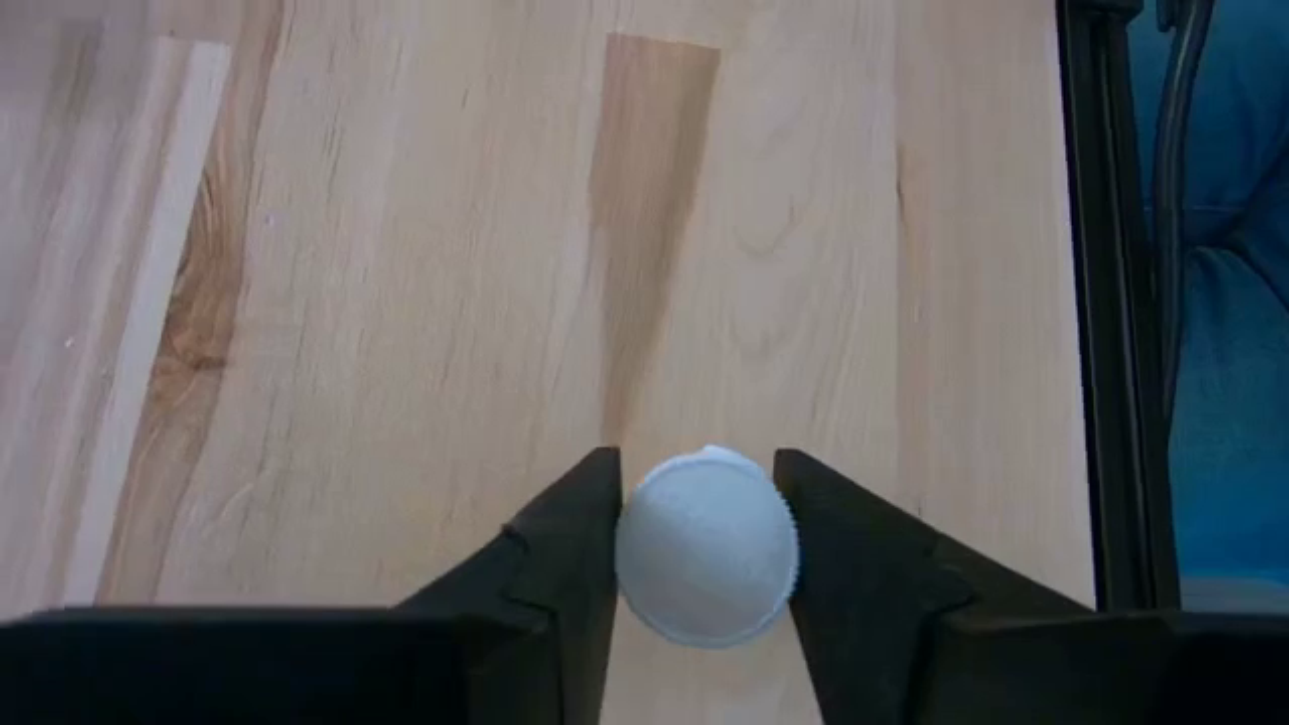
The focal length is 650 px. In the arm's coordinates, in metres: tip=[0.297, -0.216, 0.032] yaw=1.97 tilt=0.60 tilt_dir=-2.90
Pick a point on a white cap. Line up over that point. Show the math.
White cap: at (705, 548)
Going straight down, the gripper lands at: (709, 481)
Error right in the image ≈ -0.005 m
Error up in the image ≈ -0.010 m
Image right, in the arm's axes = (cos(yaw), sin(yaw)) = (cos(1.97), sin(1.97)) = (-0.389, 0.921)
Image up, in the arm's axes = (-sin(yaw), cos(yaw)) = (-0.921, -0.389)
Move = error right · image right + error up · image up = -0.005 · (-0.389, 0.921) + (-0.010) · (-0.921, -0.389) = (0.011, -0.001) m
New position = tip + move = (0.297, -0.216) + (0.011, -0.001) = (0.308, -0.217) m
Length of the move = √(0.011² + (-0.001)²) = 0.011 m
Lined up to begin with (within 0.02 m)? 0.011 < 0.02, so yes
